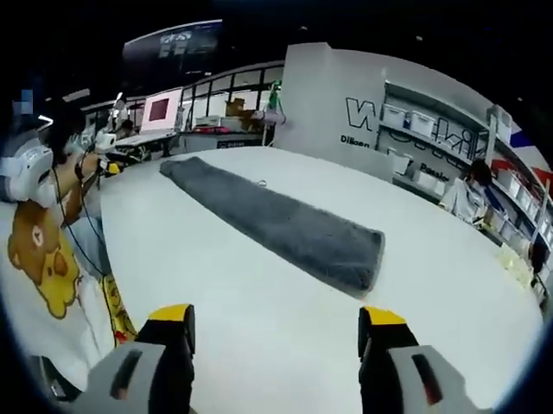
the spot at (x=283, y=64) distance from viewpoint: 113.9in
the spot at (x=245, y=90) distance from viewpoint: 143.1in
the spot at (x=189, y=318) distance from viewpoint: 3.2in
the spot at (x=251, y=257) distance from viewpoint: 10.3in
the spot at (x=176, y=208) distance from viewpoint: 14.0in
the spot at (x=386, y=135) distance from viewpoint: 84.3in
viewer distance to the spot at (x=316, y=194): 21.2in
